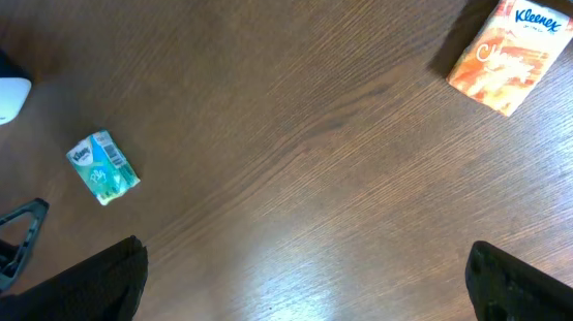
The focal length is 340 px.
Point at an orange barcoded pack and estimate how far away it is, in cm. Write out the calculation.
Location: (525, 36)
Edges: (481, 30), (543, 74)
Span in the image = sqrt((543 - 481)^2 + (74 - 30)^2) = 76 px
Actual span ≈ 5.4 cm
Depth = focal length * actual span / span in the image = 340 * 5.4 / 76 = 24.2 cm
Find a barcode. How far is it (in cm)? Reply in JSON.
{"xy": [114, 155], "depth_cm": 39.3}
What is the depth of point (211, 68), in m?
0.337
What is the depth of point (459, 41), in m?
0.270
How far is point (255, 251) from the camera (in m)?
0.400
